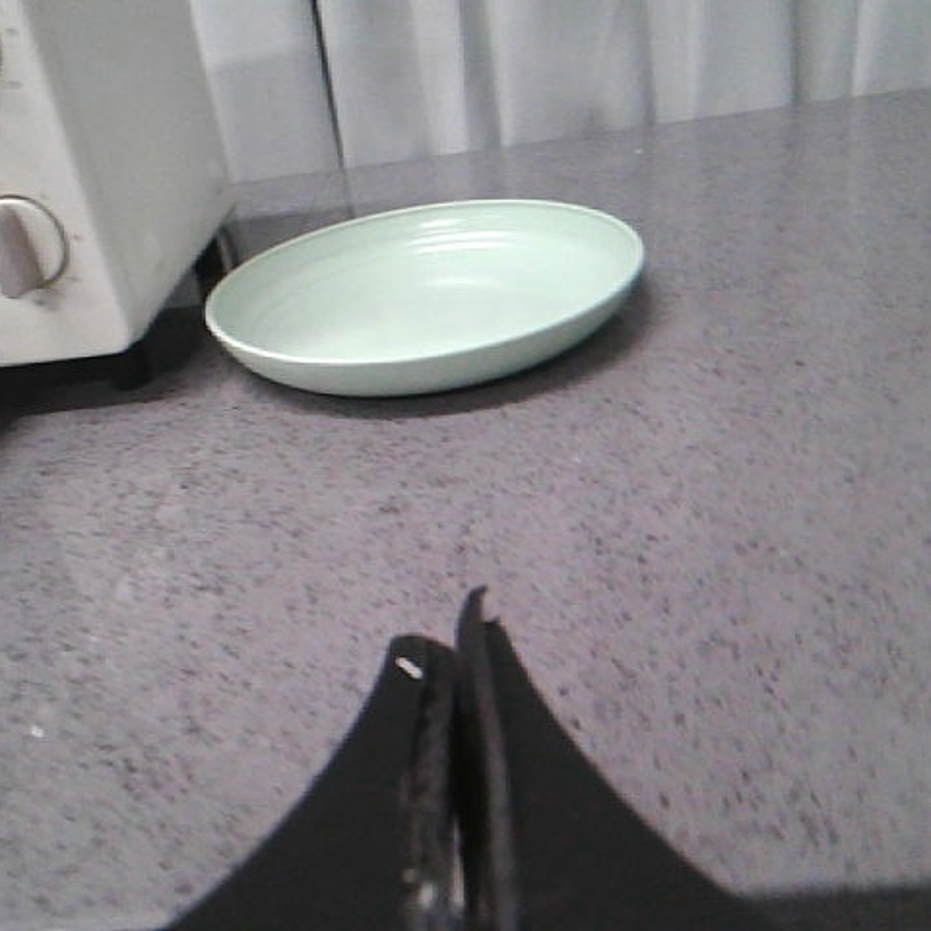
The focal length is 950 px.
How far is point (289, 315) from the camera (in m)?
0.459
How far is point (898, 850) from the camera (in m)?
0.185
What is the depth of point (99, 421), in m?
0.404
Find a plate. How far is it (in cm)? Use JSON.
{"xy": [441, 295], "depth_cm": 46.4}
